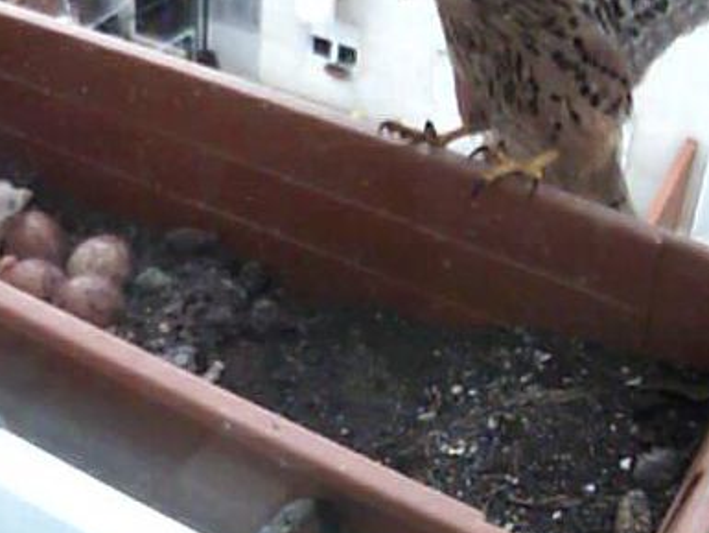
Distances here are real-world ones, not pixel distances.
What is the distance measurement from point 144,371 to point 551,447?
10.0 inches

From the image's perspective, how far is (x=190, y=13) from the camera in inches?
47.8

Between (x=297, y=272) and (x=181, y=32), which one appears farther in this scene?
(x=181, y=32)

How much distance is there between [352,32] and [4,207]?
317 millimetres

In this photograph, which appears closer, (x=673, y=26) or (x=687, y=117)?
(x=673, y=26)

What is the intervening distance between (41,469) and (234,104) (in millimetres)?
315

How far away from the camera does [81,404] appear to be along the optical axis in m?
0.77

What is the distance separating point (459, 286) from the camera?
93 cm

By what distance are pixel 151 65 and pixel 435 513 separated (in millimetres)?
424

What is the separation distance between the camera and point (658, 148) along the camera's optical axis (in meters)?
1.18

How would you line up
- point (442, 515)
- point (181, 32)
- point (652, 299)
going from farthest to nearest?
point (181, 32), point (652, 299), point (442, 515)

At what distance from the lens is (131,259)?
3.31ft

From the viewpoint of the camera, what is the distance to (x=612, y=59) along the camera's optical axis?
96 cm

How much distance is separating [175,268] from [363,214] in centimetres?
14

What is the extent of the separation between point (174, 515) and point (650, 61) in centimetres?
43

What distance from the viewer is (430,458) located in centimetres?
87

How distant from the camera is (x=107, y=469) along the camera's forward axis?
779 millimetres

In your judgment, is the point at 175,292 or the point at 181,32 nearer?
the point at 175,292

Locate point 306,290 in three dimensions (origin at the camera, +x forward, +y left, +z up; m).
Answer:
(0.99, 0.03, -0.02)

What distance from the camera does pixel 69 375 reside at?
0.76 meters

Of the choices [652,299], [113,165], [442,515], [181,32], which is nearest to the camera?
[442,515]

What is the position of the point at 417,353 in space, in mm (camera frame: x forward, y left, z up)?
(946, -38, -53)

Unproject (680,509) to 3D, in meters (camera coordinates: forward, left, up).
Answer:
(0.71, -0.15, -0.11)
